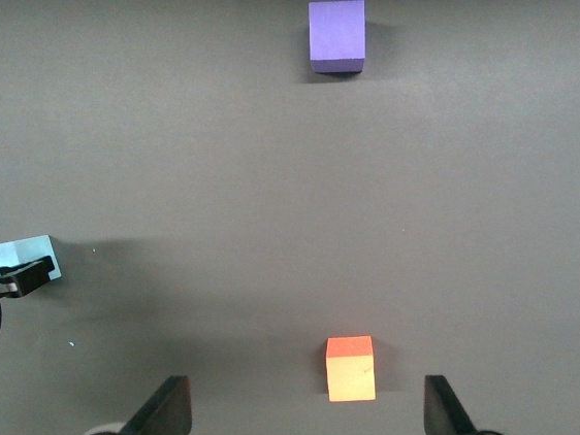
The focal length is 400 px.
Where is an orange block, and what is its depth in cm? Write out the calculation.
Position in the image: (349, 369)
Edges: (348, 337), (352, 401)
Span in the image = √((352 - 348)² + (401 - 337)²) = 64 px
Actual span ≈ 8.3 cm
Depth = focal length × actual span / span in the image = 400 × 8.3 / 64 = 51.9 cm
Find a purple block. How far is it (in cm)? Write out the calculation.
Position in the image: (336, 37)
Edges: (309, 37), (364, 37)
Span in the image = 364 - 309 = 55 px
Actual span ≈ 6.2 cm
Depth = focal length × actual span / span in the image = 400 × 6.2 / 55 = 45.1 cm
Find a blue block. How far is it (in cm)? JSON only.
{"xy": [30, 258], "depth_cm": 52.1}
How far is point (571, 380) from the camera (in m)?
0.56
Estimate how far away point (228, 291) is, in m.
0.56
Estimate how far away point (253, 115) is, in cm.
51.2
